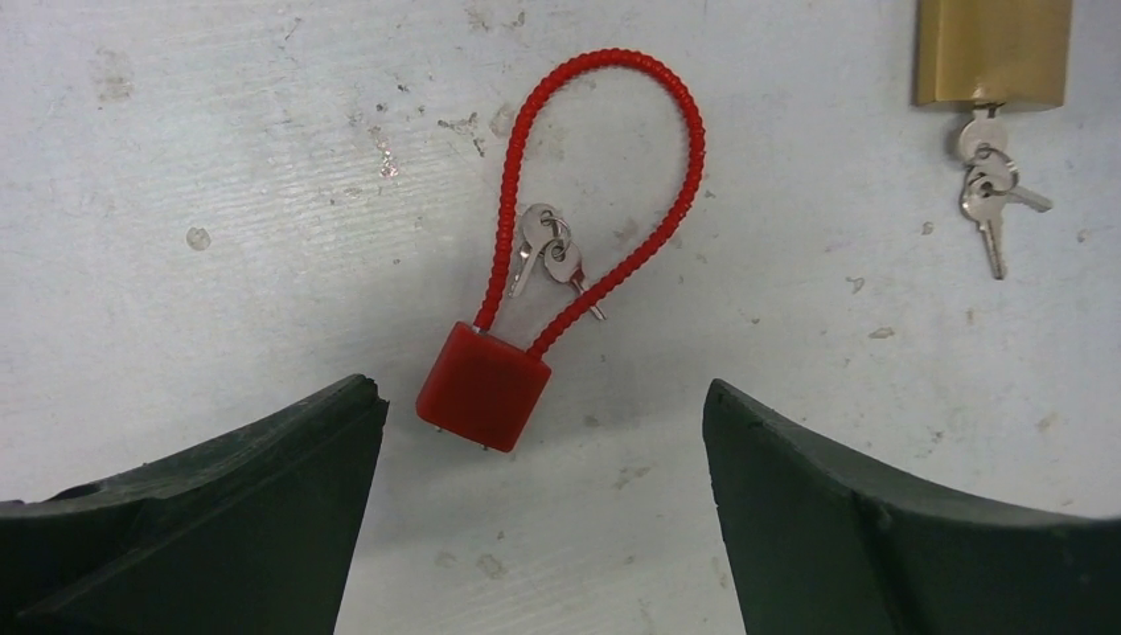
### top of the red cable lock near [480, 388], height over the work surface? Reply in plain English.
The top of the red cable lock near [480, 388] is 0.019 meters above the work surface.

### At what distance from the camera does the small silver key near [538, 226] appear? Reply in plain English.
Measured from the camera, the small silver key near [538, 226] is 0.191 meters away.

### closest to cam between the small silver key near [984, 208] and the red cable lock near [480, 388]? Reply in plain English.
Of the red cable lock near [480, 388] and the small silver key near [984, 208], the one nearer the lens is the red cable lock.

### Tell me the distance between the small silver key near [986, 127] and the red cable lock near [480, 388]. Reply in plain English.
A straight line from the small silver key near [986, 127] to the red cable lock near [480, 388] would be 0.214 meters long.

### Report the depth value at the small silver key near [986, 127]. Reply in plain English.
The distance from the camera to the small silver key near [986, 127] is 0.216 meters.

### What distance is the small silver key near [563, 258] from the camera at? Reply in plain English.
The small silver key near [563, 258] sits 0.193 meters from the camera.

